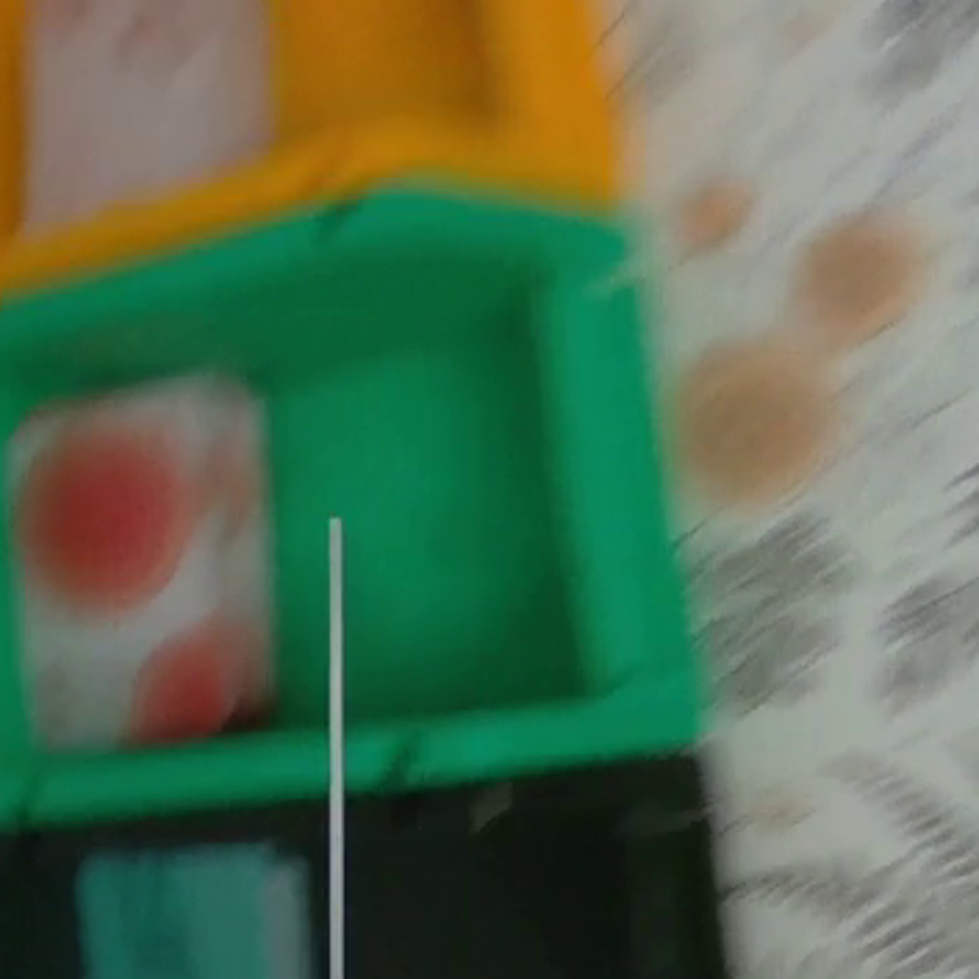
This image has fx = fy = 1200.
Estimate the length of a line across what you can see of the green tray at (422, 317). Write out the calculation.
Physical size ≈ 12.0 cm
Edge pixels: (234, 235), (310, 793)
Size in pixels = √((310 − 234)² + (793 − 235)²) = 563 px
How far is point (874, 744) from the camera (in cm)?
28.0
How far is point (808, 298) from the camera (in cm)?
28.7
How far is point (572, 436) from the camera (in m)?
0.261
